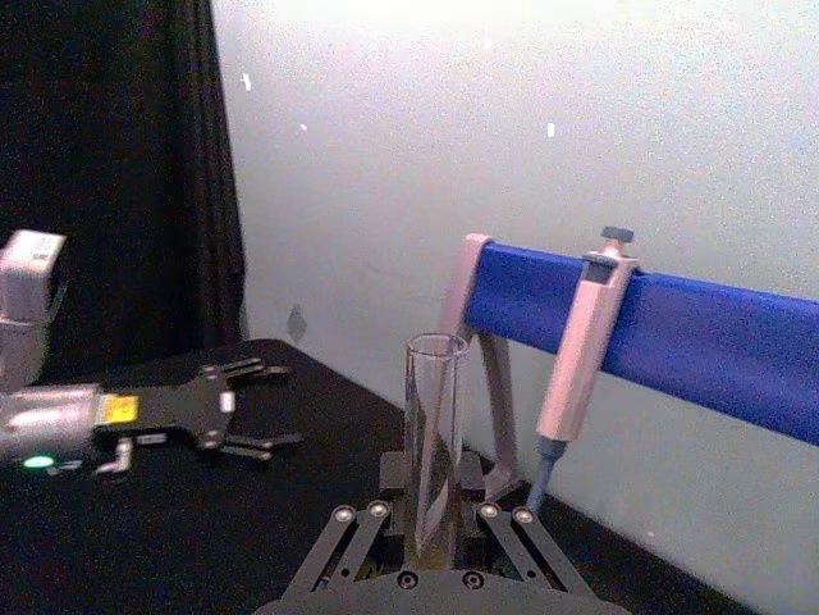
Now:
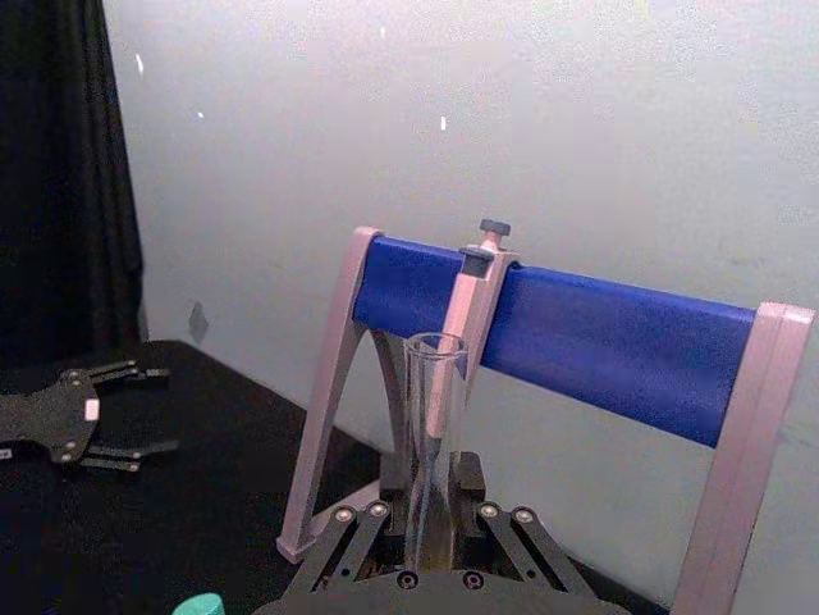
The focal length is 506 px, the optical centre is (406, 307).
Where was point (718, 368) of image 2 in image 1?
out of view
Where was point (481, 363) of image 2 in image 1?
[602, 369]
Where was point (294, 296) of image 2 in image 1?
[393, 299]
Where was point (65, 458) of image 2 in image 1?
[209, 444]
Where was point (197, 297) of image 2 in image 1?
[296, 299]
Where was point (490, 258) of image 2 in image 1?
[614, 264]
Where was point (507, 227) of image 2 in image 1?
[630, 234]
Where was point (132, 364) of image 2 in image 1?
[256, 361]
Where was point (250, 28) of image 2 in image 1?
[354, 45]
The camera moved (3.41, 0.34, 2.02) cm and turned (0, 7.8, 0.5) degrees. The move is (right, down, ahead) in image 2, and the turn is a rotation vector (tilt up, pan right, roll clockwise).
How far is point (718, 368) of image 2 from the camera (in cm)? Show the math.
In image 1: out of view, so can't triangulate
Depth ≈ 23.8 cm
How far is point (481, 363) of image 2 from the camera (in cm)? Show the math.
In image 1: (602, 369)
Lens distortion: small
With the camera's turn undone = (602, 369) rotated by (0, -7.8, -0.5) degrees = (527, 365)
Parallax in x = 527 - 481 = 46 px
Pixels from centre = 527 - 406 = 121 px
Depth = (focal length · move right - pixels from centre · move ahead) / parallax = (506 · 3.41 - 121 · 2.02) / 46 = (1725.46 - 244.42) / 46 = 1481.04 / 46 = 32.2 cm
